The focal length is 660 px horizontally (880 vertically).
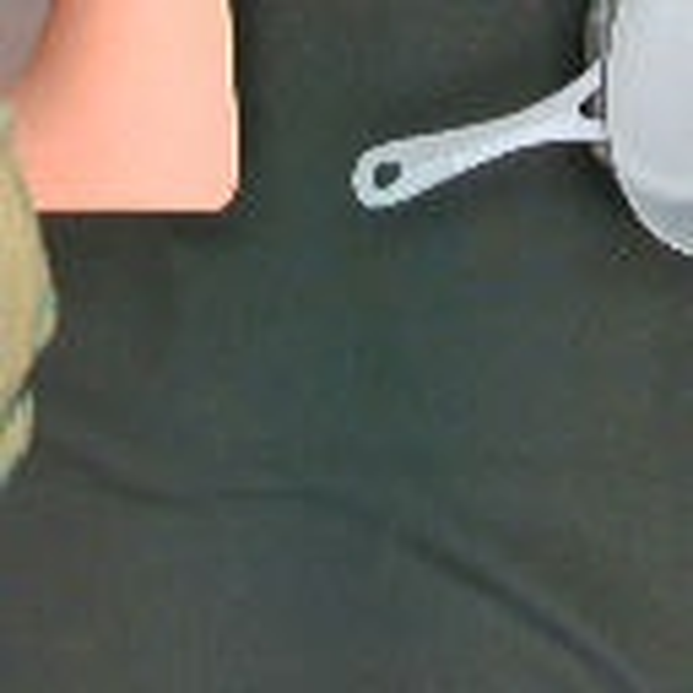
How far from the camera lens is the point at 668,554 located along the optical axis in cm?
33.1

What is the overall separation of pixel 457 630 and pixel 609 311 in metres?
0.137

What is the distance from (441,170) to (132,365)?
0.155 metres

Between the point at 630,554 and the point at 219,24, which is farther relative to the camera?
the point at 630,554

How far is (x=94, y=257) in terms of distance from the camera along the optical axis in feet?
0.941

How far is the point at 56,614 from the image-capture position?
0.327m

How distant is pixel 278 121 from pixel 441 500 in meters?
0.152

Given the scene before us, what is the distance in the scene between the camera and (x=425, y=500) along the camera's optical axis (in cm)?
31.8

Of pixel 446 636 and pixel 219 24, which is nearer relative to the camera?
pixel 219 24

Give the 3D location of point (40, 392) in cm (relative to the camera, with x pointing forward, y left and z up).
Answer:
(30.1, 13.8, -1.3)

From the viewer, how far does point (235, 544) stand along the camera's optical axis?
320 millimetres

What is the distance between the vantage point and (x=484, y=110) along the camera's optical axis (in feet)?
0.908

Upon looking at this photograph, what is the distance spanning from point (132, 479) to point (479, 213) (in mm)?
181

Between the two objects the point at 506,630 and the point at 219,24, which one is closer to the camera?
the point at 219,24

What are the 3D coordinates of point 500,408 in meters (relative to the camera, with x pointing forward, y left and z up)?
(0.318, -0.075, -0.020)

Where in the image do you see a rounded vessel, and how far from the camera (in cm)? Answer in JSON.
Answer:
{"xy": [652, 121], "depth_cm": 28.6}

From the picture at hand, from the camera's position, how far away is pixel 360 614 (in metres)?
0.326

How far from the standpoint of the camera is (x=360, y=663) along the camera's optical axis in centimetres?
34.1
